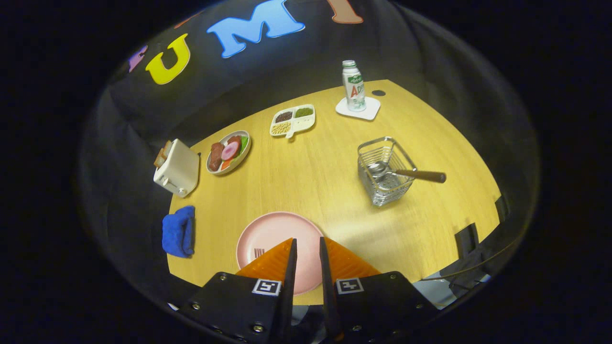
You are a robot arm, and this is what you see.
Give me the depth of the pink plate at [272, 230]. Report lengths in centimeters. Return JSON. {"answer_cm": 31.8}
camera to the spoon at [406, 173] distance pls
Report lengths in centimeters. Return JSON. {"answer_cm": 21.7}
the depth at the point at [204, 153]? Report lengths in centimeters. Return JSON. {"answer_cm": 63.5}
